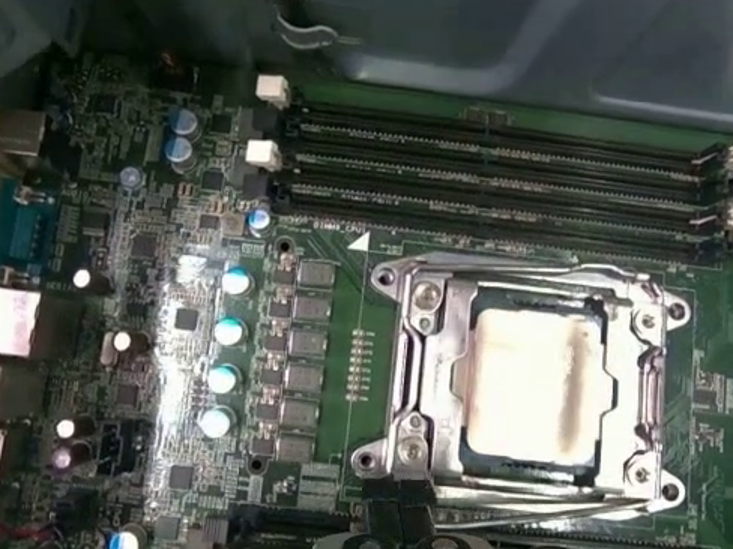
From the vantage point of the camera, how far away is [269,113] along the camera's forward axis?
0.174 m

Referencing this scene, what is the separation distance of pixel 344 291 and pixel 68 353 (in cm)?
8.5

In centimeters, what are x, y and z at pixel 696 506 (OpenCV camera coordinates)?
(10.3, 7.3, 18.4)

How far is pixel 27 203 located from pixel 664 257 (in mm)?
202

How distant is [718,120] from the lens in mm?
198

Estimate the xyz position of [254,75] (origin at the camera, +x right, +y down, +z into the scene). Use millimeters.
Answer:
(-37, -65, 195)

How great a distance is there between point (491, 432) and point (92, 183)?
145 millimetres

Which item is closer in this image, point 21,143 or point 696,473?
point 21,143

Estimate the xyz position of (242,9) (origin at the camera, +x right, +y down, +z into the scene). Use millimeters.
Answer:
(-35, -74, 166)

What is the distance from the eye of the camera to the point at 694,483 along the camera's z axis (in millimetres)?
186

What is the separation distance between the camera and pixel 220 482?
176mm

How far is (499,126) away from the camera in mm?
194

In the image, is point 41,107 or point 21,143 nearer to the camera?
point 21,143

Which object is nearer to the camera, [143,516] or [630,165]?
[143,516]

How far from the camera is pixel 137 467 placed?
0.572 ft

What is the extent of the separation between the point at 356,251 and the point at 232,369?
0.173 ft

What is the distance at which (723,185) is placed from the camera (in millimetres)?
187

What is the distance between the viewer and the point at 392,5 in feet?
0.530

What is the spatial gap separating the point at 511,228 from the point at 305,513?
0.355 ft

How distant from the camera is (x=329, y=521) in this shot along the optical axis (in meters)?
0.172

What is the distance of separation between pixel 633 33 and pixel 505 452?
12.2 centimetres
